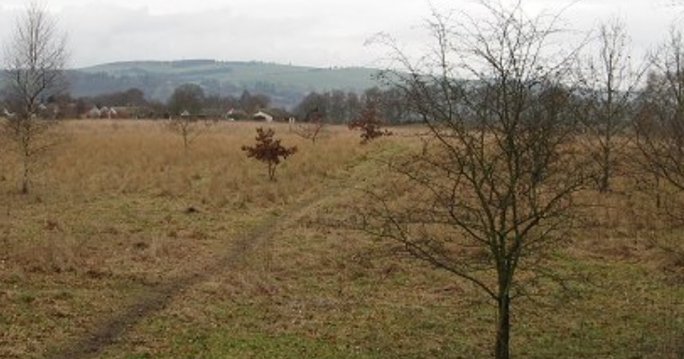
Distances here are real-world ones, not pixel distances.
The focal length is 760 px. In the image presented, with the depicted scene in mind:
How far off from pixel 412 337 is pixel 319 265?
15.6 feet

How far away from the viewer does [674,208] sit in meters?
19.5

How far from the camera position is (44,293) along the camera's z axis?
468 inches

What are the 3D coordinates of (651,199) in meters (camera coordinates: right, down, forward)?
(9.25, 0.60, 23.74)

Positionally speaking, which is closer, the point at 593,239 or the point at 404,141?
the point at 593,239

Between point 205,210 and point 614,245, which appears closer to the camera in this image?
point 614,245

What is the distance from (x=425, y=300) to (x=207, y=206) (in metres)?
11.4

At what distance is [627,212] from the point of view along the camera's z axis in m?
21.2

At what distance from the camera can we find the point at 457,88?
347 inches

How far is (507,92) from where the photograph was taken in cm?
869

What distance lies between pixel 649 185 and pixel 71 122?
148 feet

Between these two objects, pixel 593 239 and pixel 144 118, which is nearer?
pixel 593 239

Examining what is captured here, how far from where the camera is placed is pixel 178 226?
19.2 metres

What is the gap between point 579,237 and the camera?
18790mm

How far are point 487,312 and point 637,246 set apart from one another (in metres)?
6.82

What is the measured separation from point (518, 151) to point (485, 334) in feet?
11.5

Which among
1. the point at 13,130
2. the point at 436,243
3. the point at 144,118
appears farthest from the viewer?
the point at 144,118

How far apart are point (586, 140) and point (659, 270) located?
3.58 meters

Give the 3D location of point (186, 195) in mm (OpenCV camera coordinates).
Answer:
(-5120, 534, 24821)

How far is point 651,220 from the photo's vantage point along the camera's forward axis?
20.3 m

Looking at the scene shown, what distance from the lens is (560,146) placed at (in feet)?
29.9

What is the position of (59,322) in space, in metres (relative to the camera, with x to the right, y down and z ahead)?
(-3.99, 2.03, 10.51)

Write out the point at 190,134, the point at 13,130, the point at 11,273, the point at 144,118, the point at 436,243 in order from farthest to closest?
1. the point at 144,118
2. the point at 190,134
3. the point at 13,130
4. the point at 436,243
5. the point at 11,273
